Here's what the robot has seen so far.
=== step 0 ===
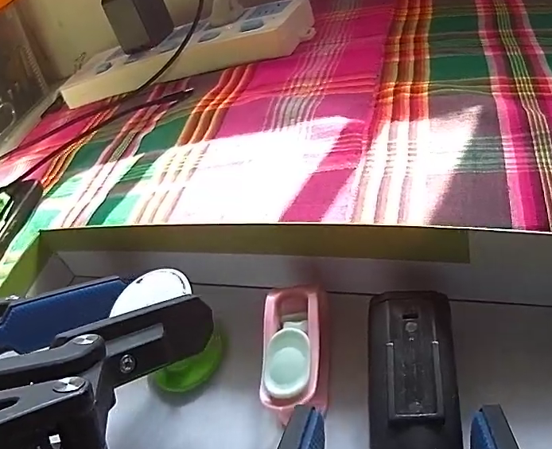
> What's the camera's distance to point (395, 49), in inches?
12.7 inches, roughly.
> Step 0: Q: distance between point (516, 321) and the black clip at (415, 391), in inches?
They're about 2.0 inches apart.
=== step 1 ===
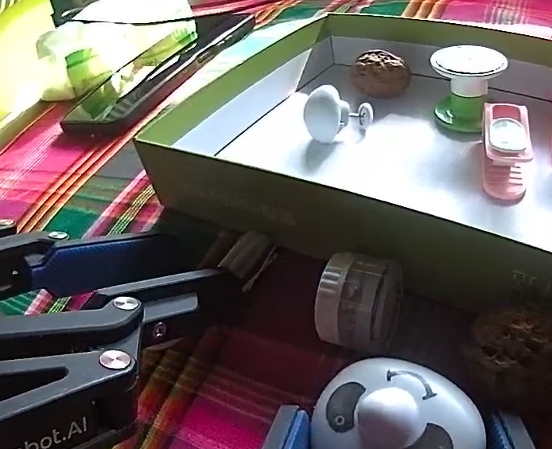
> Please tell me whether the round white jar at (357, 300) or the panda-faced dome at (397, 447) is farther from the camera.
The round white jar, I'd say.
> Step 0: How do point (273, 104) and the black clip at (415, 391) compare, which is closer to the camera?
Going with the black clip at (415, 391).
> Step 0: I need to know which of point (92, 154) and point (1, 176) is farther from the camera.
Point (1, 176) is the farther one.
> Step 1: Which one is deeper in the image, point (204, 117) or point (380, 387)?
Point (204, 117), I'd say.
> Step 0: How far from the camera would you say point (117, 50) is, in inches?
18.8 inches, roughly.
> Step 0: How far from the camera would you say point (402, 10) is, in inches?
Approximately 14.9 inches.
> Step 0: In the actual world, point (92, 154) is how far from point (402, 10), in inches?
Best guess: 10.7 inches.
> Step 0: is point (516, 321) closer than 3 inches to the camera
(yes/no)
no
